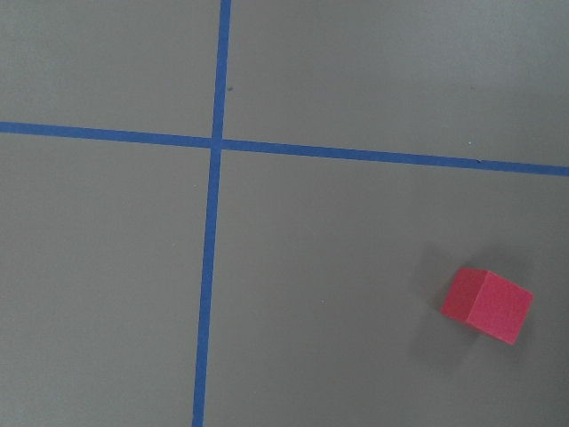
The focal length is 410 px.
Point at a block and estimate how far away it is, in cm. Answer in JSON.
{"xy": [484, 302], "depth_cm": 37.2}
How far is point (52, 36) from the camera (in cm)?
39.3
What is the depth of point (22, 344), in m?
0.375
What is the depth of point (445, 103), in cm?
42.9
